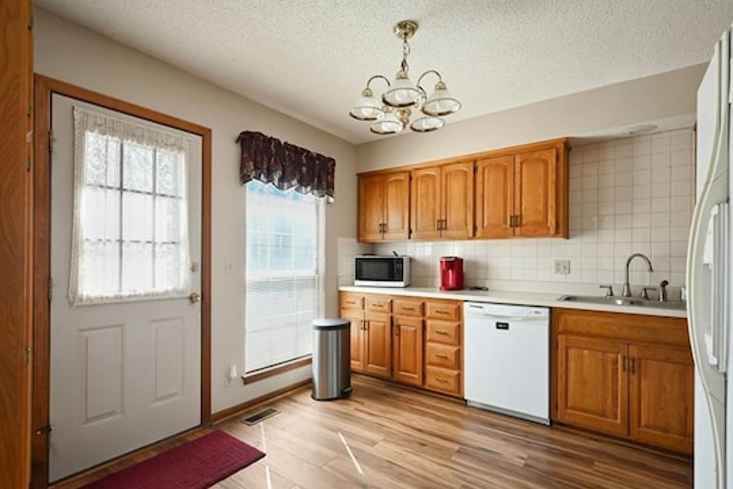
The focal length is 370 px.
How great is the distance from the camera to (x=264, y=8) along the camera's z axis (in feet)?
6.38

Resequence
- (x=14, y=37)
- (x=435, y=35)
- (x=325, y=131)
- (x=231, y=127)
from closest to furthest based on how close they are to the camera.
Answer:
(x=14, y=37) < (x=435, y=35) < (x=231, y=127) < (x=325, y=131)

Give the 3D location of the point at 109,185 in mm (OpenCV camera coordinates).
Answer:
(-1536, -346, 2167)

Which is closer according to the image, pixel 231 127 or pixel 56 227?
pixel 56 227

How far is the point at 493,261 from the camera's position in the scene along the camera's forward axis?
11.7 ft

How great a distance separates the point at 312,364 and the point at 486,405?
58.8 inches

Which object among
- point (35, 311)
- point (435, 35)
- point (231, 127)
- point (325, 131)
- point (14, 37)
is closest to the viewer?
point (14, 37)

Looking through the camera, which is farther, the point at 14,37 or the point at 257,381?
the point at 257,381

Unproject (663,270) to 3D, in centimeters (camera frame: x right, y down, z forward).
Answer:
(226, 21, 283)

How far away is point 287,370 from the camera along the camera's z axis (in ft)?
10.7

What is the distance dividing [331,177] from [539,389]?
2.61 meters

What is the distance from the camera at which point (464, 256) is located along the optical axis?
12.3ft

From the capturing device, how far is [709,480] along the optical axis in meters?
1.04

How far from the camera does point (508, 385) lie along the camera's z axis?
2817mm

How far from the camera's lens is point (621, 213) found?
3.03 metres

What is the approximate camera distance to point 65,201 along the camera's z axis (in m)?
1.98

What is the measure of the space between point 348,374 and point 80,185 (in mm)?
2413

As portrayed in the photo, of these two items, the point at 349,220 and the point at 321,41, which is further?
the point at 349,220

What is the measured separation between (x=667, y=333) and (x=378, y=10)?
2.58m

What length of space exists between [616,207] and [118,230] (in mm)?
3658

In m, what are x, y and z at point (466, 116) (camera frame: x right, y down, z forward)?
(0.91, -1.16, 3.41)

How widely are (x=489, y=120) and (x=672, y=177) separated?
145cm

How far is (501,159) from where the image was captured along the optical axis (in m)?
3.26
